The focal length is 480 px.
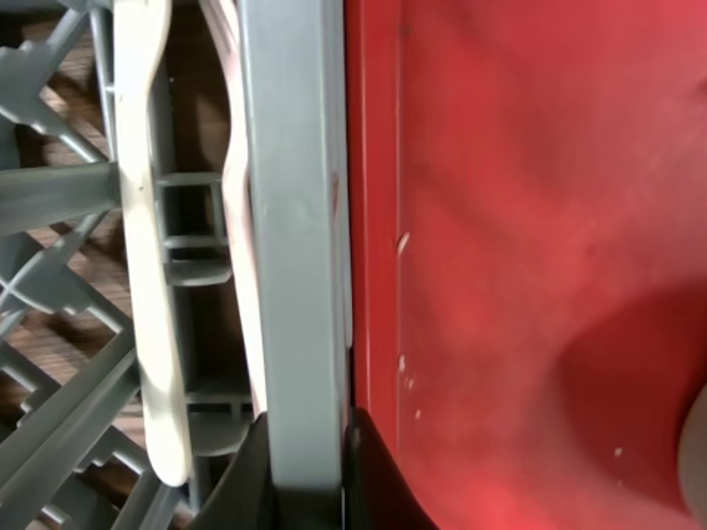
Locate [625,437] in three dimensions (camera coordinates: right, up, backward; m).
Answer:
(0.097, -0.062, -0.177)

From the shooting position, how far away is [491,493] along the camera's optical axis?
0.596 ft

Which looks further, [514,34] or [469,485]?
[469,485]

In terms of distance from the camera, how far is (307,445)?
6.8 cm

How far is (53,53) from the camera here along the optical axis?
13.2 centimetres

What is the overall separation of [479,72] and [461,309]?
0.075 metres

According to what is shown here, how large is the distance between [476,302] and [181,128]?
111mm

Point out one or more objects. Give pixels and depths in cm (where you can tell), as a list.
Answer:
- white plastic utensil [150,221]
- grey dishwasher rack [292,221]: 6.1 cm

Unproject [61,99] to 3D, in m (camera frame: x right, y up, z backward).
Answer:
(-0.091, 0.052, -0.142)

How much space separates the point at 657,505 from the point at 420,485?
89 mm

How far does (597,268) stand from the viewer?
161 mm

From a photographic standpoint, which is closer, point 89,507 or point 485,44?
point 485,44

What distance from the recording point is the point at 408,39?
0.466ft

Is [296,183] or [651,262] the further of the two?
[651,262]

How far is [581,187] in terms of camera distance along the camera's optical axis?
15.5 cm

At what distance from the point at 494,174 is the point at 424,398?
3.17 inches

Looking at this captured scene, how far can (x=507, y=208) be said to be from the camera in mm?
156

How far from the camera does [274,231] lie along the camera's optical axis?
6.1 centimetres
